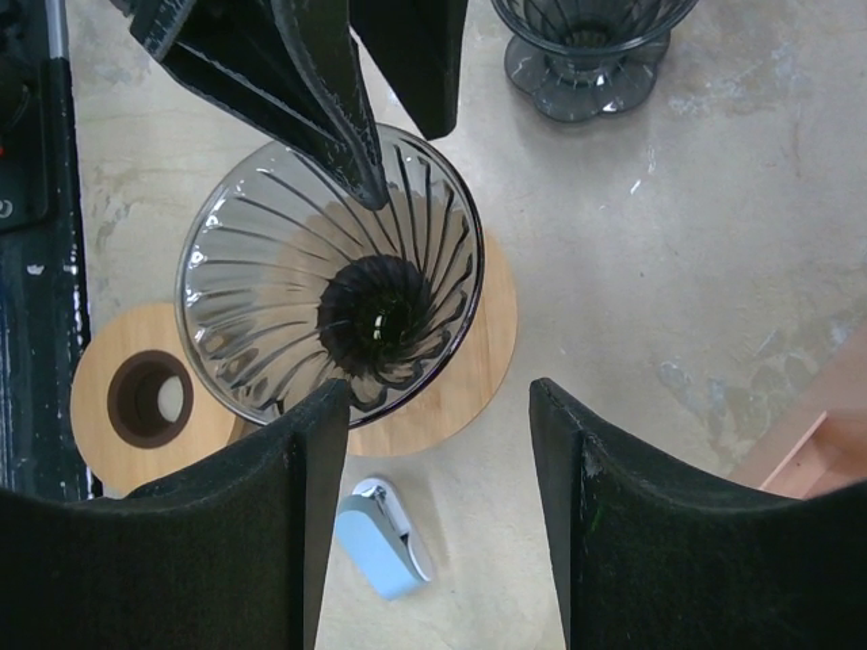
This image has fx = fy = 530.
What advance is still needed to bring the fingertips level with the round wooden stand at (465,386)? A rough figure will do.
About 4 cm.
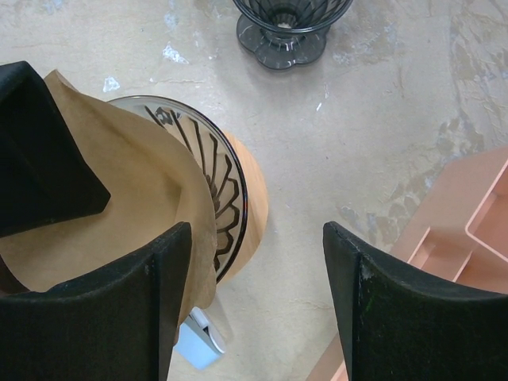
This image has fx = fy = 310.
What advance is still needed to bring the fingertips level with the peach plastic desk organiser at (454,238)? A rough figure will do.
About 4 cm.
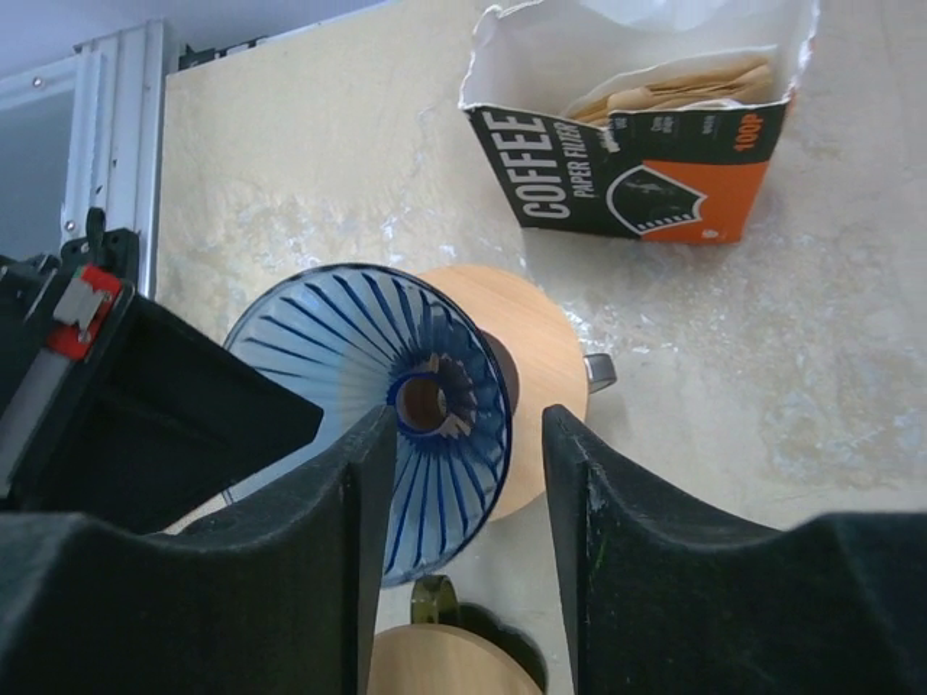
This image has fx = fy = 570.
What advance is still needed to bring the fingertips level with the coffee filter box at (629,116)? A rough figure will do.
About 14 cm.
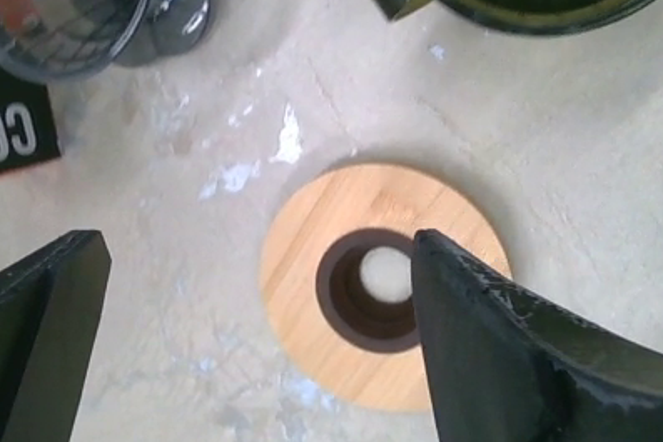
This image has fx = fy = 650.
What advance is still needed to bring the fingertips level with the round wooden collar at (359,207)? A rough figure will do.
About 10 cm.
